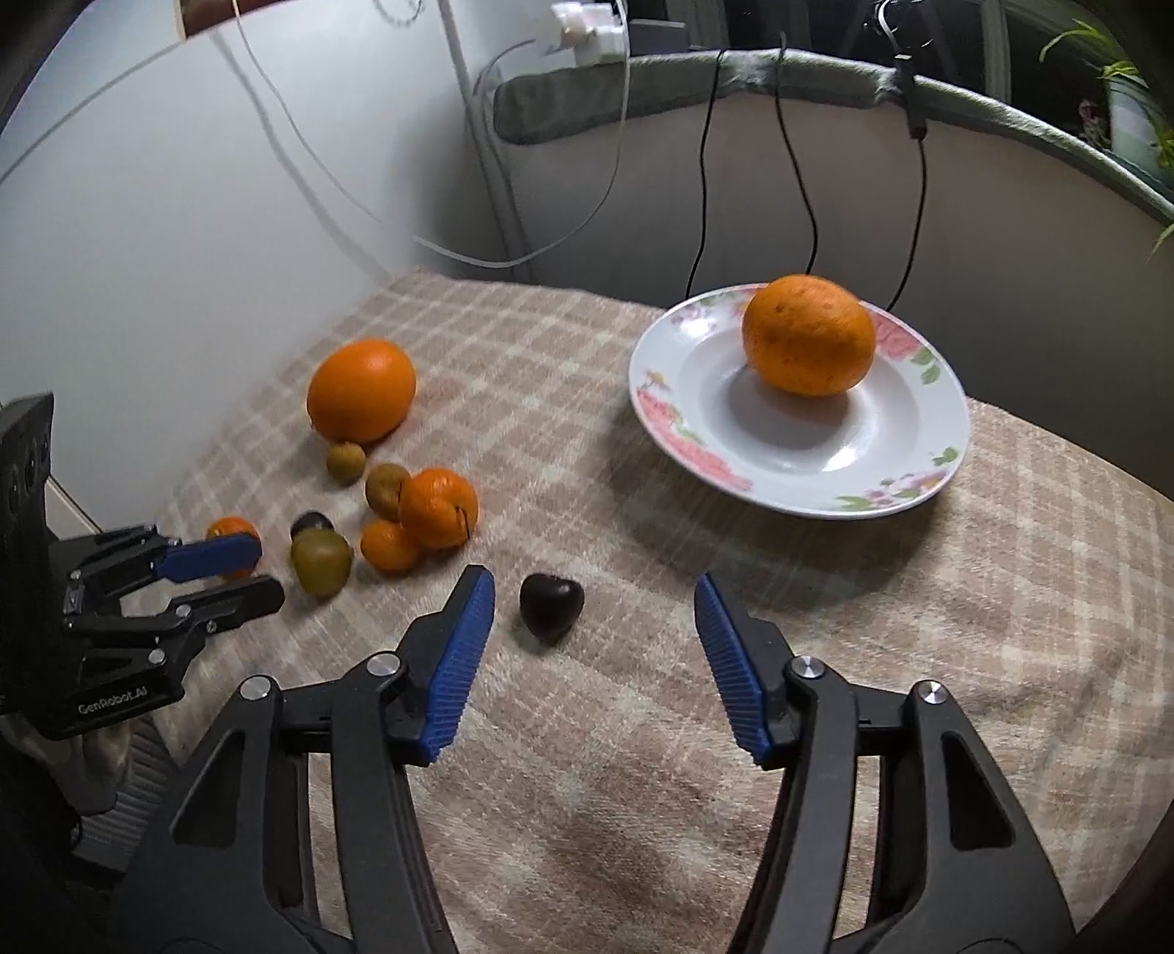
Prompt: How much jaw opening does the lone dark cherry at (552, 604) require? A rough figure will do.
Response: 0.02m, roughly.

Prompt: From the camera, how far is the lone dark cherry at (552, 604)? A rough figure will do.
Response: Somewhere near 0.16m.

